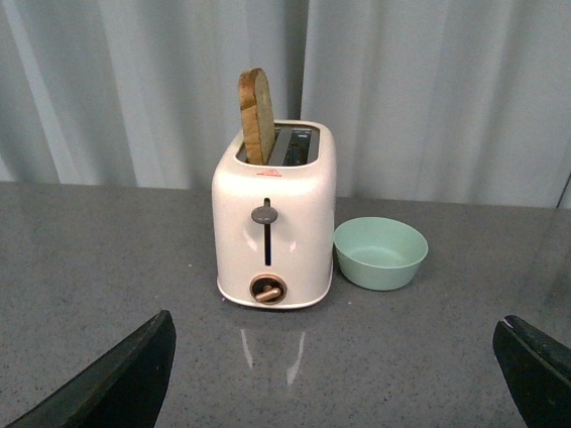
Would you need to slide right to line up with the bread slice seen at (257, 116)? Answer: No
Could you work out how far sideways the hand must move to line up with the cream toaster seen at (274, 227)? Answer: Best guess: 2.8 centimetres left.
How far away along the pointing direction is the cream toaster seen at (274, 227) from the gripper fingertips? Answer: Something like 26.6 centimetres.
